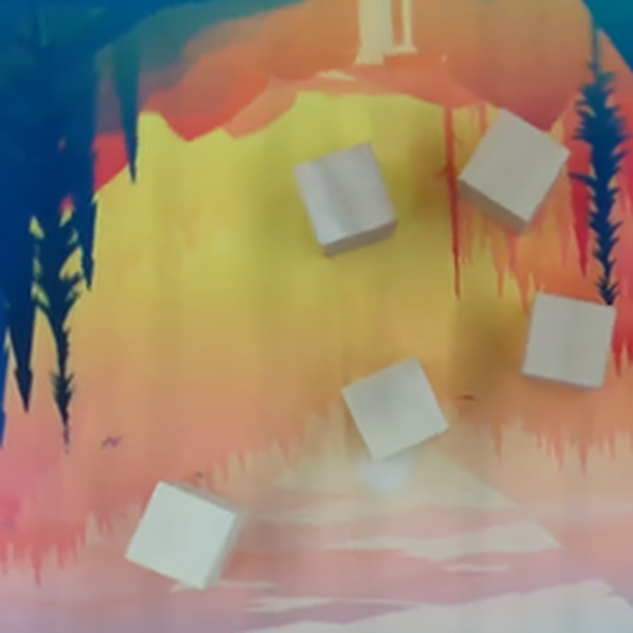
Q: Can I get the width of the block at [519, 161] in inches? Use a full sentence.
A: A gripper closing on the block at [519, 161] needs an opening of about 1.2 inches.
